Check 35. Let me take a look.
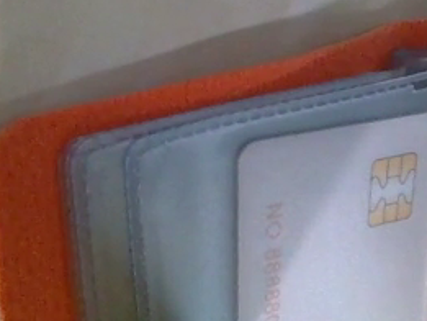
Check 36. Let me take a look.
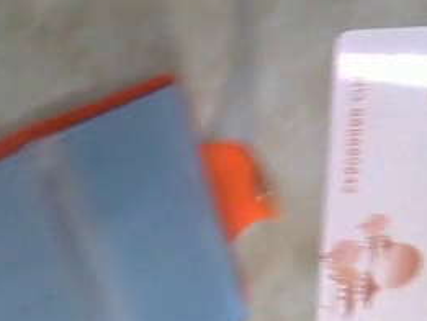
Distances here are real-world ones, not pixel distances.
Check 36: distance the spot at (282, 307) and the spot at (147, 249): The segment joining the spot at (282, 307) and the spot at (147, 249) has a length of 9.1 centimeters.
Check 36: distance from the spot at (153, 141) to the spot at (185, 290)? Going straight from the spot at (153, 141) to the spot at (185, 290) covers 5.3 centimeters.
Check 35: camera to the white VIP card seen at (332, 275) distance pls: The white VIP card seen at (332, 275) appears at a camera distance of 9.8 centimeters.
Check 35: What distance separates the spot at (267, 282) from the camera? The range from the camera to the spot at (267, 282) is 9.3 centimeters.
